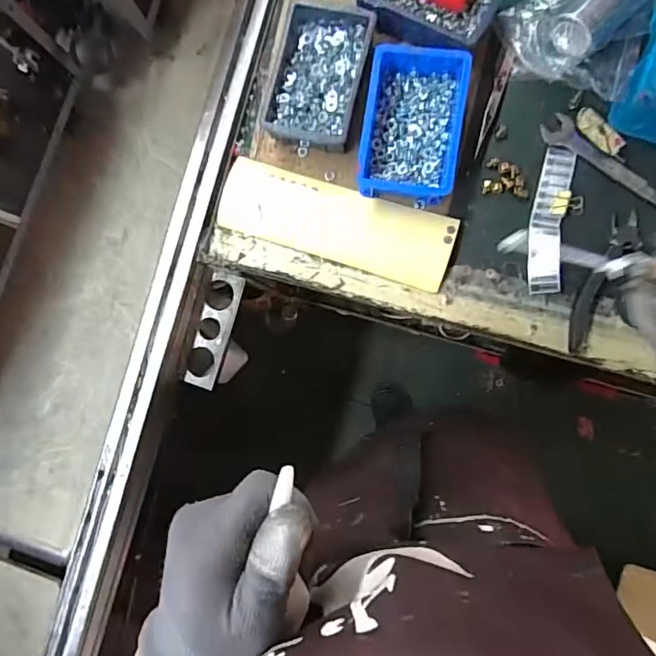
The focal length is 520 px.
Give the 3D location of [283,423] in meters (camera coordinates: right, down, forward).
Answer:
(-0.119, 0.253, 1.361)

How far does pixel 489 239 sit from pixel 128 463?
0.494 meters

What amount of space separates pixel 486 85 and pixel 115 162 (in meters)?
0.440

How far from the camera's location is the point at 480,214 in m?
0.569

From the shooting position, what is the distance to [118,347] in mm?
615

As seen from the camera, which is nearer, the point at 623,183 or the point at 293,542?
the point at 293,542

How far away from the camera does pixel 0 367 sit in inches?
24.44

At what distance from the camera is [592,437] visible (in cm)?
124.4

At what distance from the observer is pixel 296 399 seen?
53.23 inches

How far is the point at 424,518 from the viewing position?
38.0cm

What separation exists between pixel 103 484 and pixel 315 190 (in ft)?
1.418

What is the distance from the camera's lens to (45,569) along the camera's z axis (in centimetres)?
62.0

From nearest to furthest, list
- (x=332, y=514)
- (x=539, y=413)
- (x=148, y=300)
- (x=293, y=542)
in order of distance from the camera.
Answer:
(x=293, y=542) < (x=332, y=514) < (x=148, y=300) < (x=539, y=413)

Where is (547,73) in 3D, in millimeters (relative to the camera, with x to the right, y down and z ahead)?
(227, -264, 544)

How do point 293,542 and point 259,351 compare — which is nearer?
point 293,542

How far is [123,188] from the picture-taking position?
617 millimetres

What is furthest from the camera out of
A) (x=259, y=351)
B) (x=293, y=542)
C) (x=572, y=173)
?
(x=259, y=351)

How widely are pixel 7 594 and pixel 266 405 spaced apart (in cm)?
78.1

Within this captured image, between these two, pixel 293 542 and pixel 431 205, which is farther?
pixel 431 205

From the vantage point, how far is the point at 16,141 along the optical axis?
2.043 feet

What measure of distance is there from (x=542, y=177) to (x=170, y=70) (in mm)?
454

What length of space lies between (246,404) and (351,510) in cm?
97.4

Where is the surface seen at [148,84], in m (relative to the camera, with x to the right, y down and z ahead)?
(-0.221, -0.298, 0.625)
